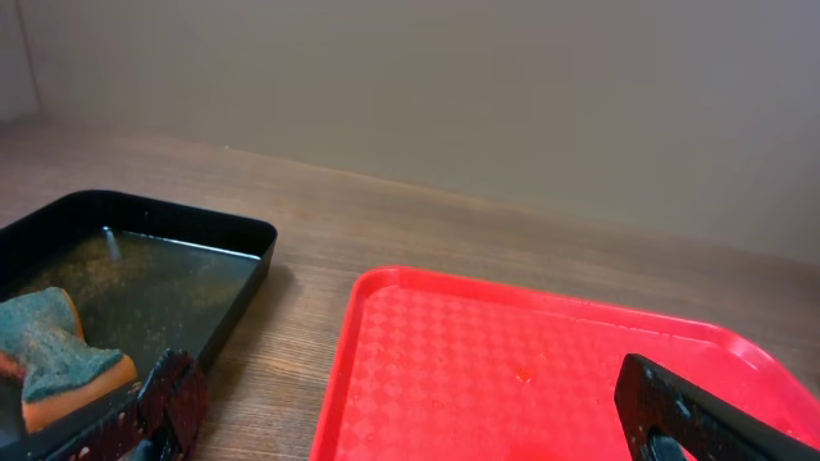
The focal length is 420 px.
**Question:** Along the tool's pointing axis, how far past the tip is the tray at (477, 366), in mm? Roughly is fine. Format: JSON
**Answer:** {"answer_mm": 179}

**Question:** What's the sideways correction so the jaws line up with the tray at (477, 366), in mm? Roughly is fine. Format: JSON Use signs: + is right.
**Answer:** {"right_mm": 54}

